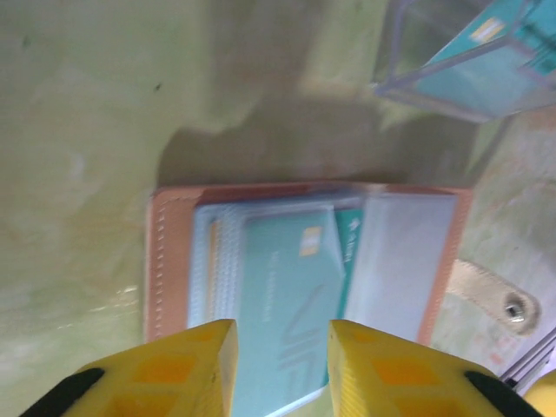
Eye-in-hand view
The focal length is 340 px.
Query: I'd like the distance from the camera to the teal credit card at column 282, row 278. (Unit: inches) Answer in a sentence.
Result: The teal credit card at column 282, row 278 sits 4.7 in from the camera.
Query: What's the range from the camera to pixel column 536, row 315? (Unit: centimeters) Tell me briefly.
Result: Pixel column 536, row 315 is at a depth of 16.0 cm.
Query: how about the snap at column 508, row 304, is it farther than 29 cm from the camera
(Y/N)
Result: N
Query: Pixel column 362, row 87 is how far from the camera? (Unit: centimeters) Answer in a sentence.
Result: Pixel column 362, row 87 has a depth from the camera of 13.4 cm.
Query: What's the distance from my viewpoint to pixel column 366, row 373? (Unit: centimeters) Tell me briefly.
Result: Pixel column 366, row 373 sits 6.4 cm from the camera.
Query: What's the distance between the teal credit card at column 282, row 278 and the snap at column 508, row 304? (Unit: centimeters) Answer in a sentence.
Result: The segment joining the teal credit card at column 282, row 278 and the snap at column 508, row 304 has a length of 12.7 cm.
